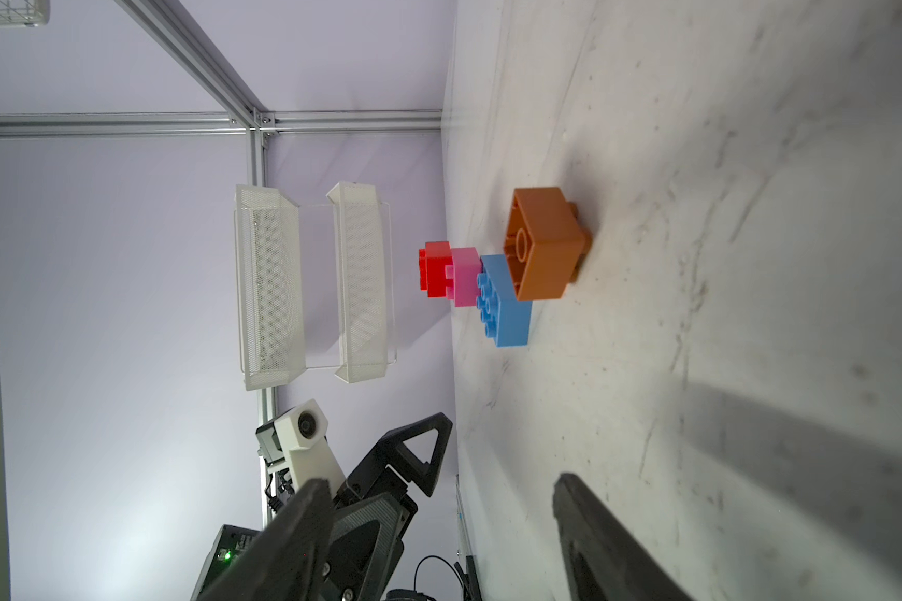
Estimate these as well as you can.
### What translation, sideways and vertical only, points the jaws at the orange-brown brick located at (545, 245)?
Right by 38 millimetres; up by 47 millimetres

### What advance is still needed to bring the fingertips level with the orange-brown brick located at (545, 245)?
58 millimetres

